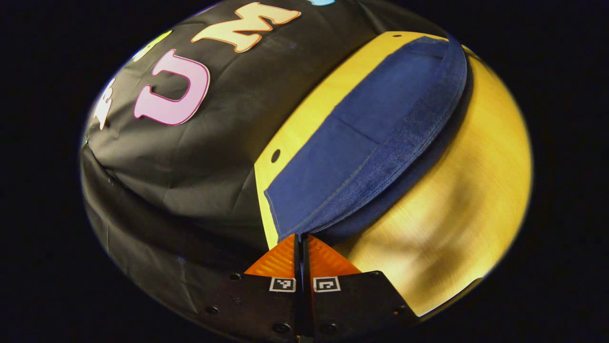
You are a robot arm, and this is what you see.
(1) Is pixel (241, 202) or is pixel (285, 211) the farther one from the camera?
a: pixel (285, 211) b: pixel (241, 202)
Solution: b
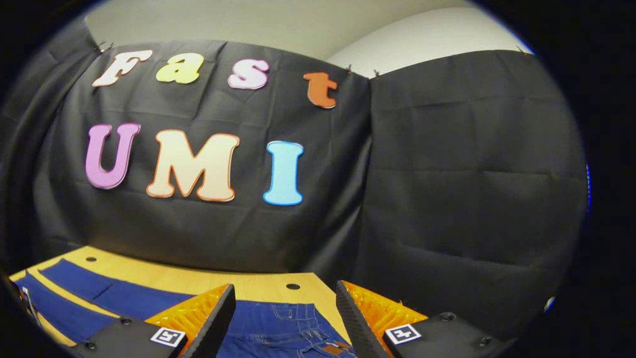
(2) Is the waist @ (299, 336) or is pixel (150, 85) the farther one from the camera?
a: pixel (150, 85) b: the waist @ (299, 336)
Solution: a
